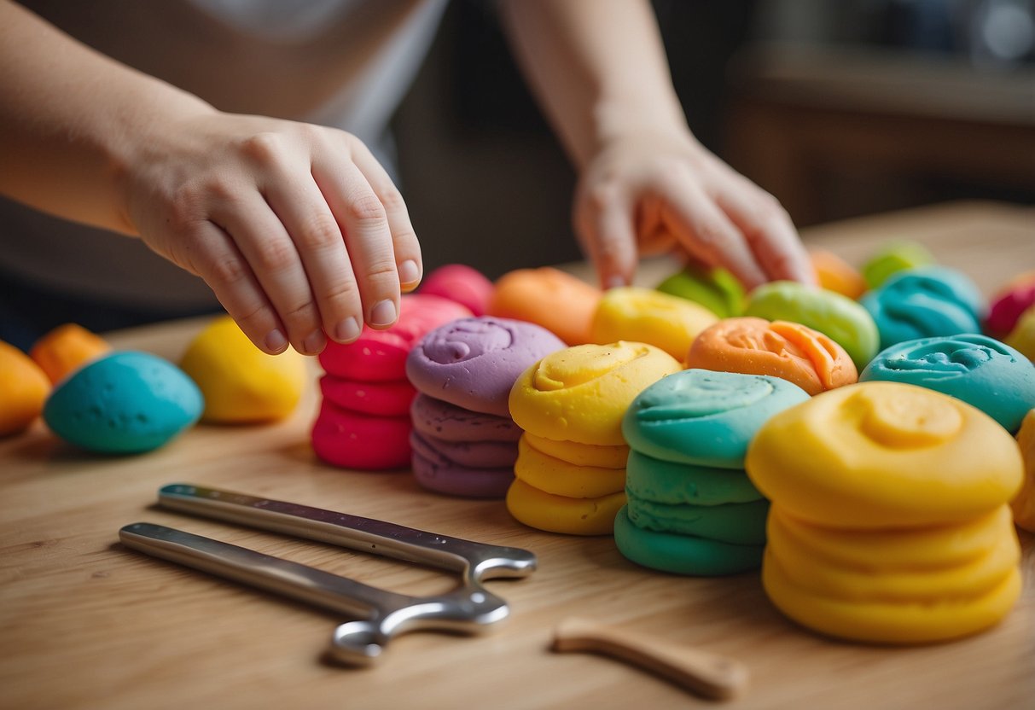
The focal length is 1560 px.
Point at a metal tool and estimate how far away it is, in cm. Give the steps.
Location: (327, 586)
Endpoints: (125, 526), (507, 608)
Size in pixels = √((507 − 125)² + (608 − 526)²) = 391 px
True size ≈ 12.2 cm
Depth = focal length × true size / size in pixels = 1560 × 12.2 / 391 = 48.7 cm
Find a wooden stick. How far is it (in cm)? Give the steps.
Location: (654, 656)
Endpoints: (557, 627), (745, 683)
Size in pixels = √((745 − 557)² + (683 − 627)²) = 196 px
True size ≈ 5.5 cm
Depth = focal length × true size / size in pixels = 1560 × 5.5 / 196 = 43.8 cm
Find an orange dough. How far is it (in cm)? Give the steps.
Location: (773, 352)
Endpoints: (694, 341), (854, 366)
Size in pixels = √((854 − 694)² + (366 − 341)²) = 162 px
True size ≈ 5.6 cm
Depth = focal length × true size / size in pixels = 1560 × 5.6 / 162 = 53.9 cm
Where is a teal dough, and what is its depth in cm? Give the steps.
Location: (705, 415)
Endpoints: (622, 432), (806, 394)
Size in pixels = √((806 − 622)² + (432 − 394)²) = 188 px
True size ≈ 5.8 cm
Depth = focal length × true size / size in pixels = 1560 × 5.8 / 188 = 48.1 cm
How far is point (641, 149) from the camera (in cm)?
71.7
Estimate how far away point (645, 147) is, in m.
0.719
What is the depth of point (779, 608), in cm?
46.2
